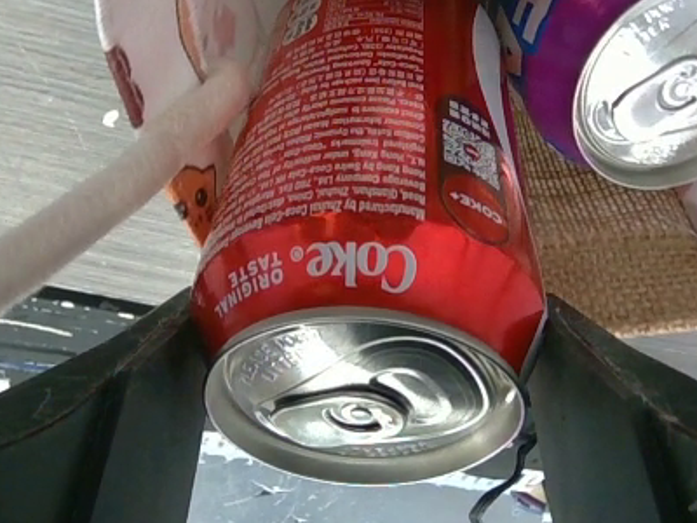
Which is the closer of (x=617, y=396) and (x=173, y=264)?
(x=617, y=396)

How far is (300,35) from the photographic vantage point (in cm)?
14.6

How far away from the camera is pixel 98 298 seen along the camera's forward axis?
1.228 ft

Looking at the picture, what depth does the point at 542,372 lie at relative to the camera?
0.408 feet

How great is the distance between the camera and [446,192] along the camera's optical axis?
0.361 ft

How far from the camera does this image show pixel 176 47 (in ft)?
0.441

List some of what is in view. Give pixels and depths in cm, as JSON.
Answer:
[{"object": "red Coke can", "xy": [370, 230], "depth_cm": 10.4}, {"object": "purple can", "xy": [669, 56], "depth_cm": 15.0}, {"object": "cream handle", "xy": [40, 248], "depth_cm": 10.3}, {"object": "canvas bag", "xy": [607, 258], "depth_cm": 17.1}]

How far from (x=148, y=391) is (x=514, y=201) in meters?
0.069

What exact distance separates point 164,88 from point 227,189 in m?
0.023

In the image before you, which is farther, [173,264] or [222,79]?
[173,264]

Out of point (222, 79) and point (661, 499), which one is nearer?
point (661, 499)

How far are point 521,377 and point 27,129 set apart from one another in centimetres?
25.9

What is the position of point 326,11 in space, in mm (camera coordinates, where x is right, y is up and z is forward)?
(-5, 54, 146)

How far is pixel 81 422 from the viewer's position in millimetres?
83

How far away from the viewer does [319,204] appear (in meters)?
0.108

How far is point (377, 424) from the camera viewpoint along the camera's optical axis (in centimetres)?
11.9

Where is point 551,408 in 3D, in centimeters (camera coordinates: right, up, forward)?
(3.6, -2.6, 12.0)

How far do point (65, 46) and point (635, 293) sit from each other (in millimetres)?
229
